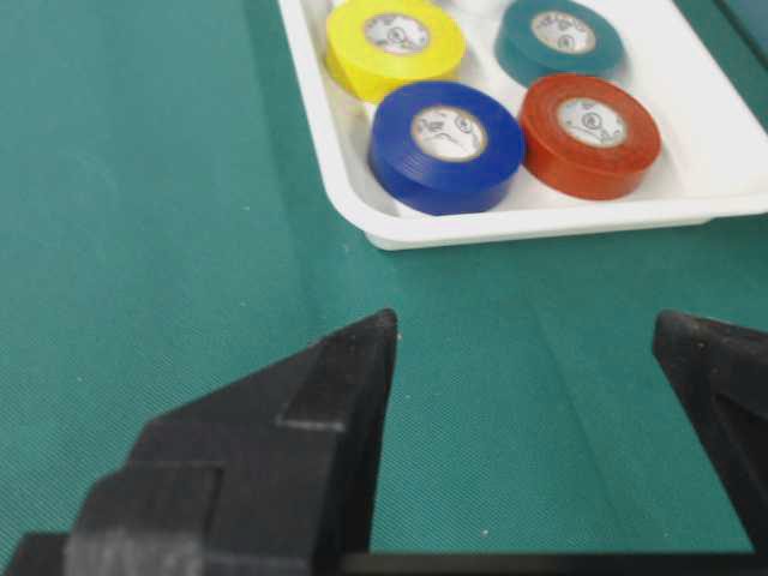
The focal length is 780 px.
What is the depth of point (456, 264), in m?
0.358
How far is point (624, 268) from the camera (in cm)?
37.3
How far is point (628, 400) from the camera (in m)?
0.329
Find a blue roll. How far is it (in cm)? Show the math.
Location: (447, 144)
Edge pixels: (370, 148), (523, 148)
Size in the image = 523 - 370 = 153 px
Actual size ≈ 7.4 cm
Depth = focal length × actual size / size in the image = 780 × 7.4 / 153 = 37.7 cm
